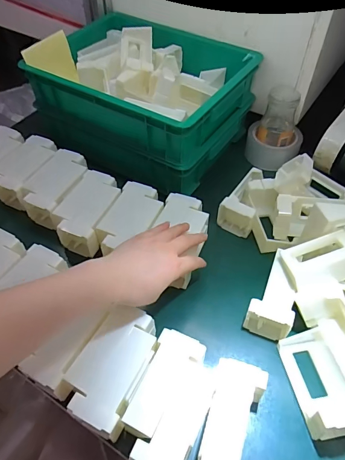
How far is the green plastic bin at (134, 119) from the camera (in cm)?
63.6
